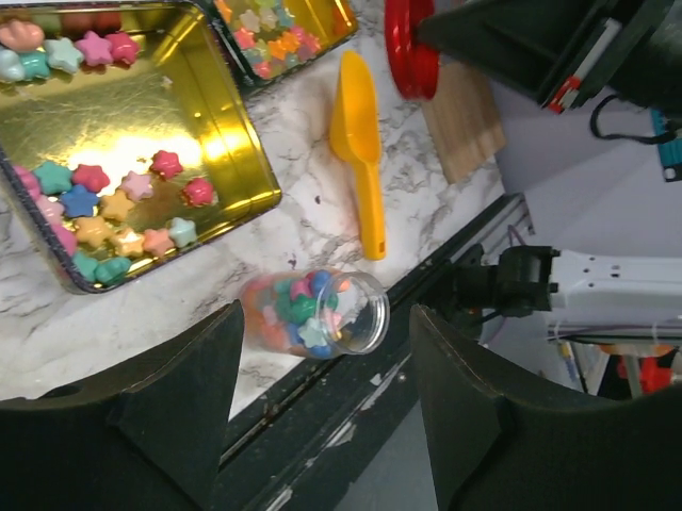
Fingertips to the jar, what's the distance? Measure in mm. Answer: around 171 mm
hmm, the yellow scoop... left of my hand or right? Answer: right
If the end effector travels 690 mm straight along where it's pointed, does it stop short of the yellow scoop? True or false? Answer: false
